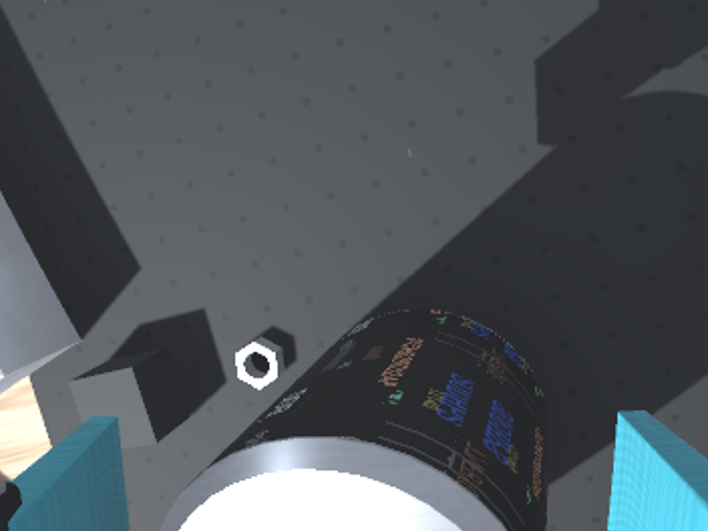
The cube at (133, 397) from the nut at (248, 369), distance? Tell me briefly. 3.6 centimetres
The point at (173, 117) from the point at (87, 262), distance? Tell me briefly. 5.7 centimetres
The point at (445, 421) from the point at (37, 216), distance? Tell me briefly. 17.2 centimetres
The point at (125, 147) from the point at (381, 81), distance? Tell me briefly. 8.4 centimetres
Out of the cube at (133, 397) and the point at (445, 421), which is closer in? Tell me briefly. The nearer one is the point at (445, 421).
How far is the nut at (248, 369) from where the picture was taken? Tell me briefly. I'd estimate 24.5 centimetres.
